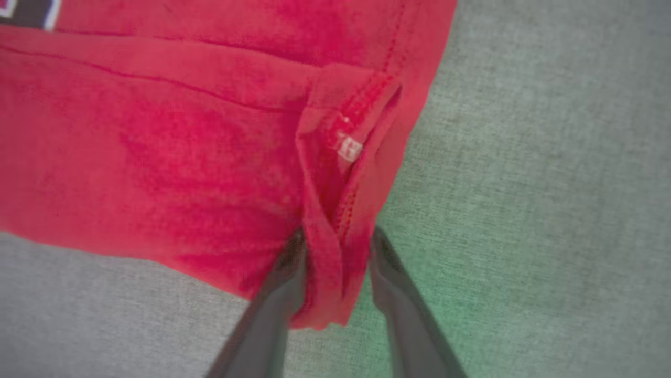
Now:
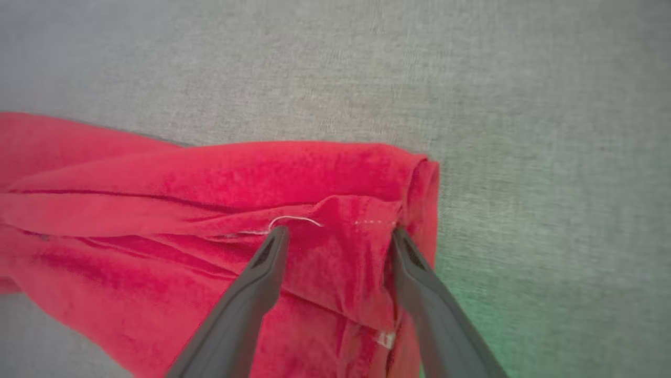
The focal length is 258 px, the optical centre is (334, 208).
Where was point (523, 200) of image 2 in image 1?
[536, 206]
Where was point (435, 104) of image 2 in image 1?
[460, 64]
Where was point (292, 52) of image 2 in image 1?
out of view
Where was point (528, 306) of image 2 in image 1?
[513, 313]
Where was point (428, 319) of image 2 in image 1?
on the gripper
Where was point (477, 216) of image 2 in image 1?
[484, 221]
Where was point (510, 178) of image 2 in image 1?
[529, 179]
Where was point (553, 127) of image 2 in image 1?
[590, 118]
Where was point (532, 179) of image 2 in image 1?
[551, 182]
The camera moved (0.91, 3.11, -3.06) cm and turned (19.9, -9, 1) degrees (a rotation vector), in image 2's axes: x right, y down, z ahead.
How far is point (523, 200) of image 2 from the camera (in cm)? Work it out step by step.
Match in image 1: (536, 206)
Lens distortion: small
Without the rotation = (536, 206) rotated by (-19.9, 9, -1) degrees = (629, 302)
Disparity in x = 629 - 523 = 106 px
Pixels from centre = 629 - 334 = 295 px
Depth = (focal length * move right - pixels from centre * move ahead) / disparity = (258 * 0.91 - 295 * (-3.06)) / 106 = (234.78 - (-902.7)) / 106 = 1137.48 / 106 = 10.7 cm
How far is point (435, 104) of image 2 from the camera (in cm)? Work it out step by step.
Match in image 1: (460, 64)
Lens distortion: small
Without the rotation = (460, 64) rotated by (-19.9, 9, -1) degrees = (493, 156)
Disparity in x = 493 - 435 = 58 px
Pixels from centre = 493 - 334 = 159 px
Depth = (focal length * move right - pixels from centre * move ahead) / disparity = (258 * 0.91 - 159 * (-3.06)) / 58 = (234.78 - (-486.54)) / 58 = 721.32 / 58 = 12.4 cm
